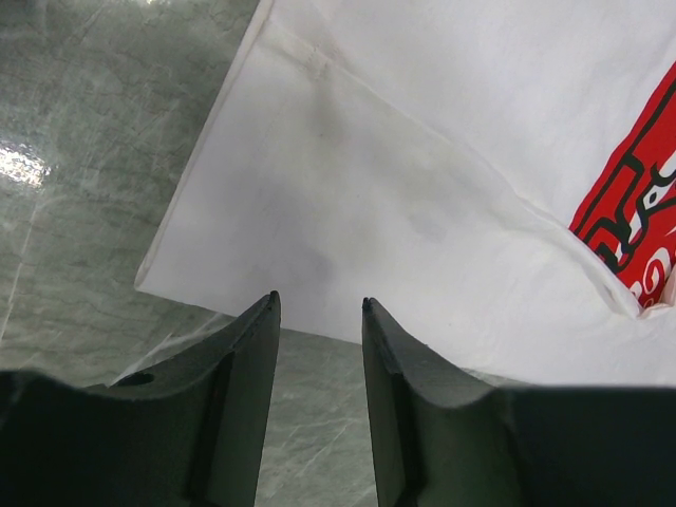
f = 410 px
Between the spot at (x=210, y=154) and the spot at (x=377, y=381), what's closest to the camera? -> The closer one is the spot at (x=377, y=381).
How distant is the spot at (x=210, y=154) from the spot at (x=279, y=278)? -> I'd say 6.4 centimetres.
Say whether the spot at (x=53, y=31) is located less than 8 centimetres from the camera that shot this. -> no
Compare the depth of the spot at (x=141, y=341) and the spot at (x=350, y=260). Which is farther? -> The more distant is the spot at (x=350, y=260).
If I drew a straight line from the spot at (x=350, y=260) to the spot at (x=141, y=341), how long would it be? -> Close to 10.1 centimetres.
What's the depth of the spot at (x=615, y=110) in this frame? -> 23.6 centimetres or so.
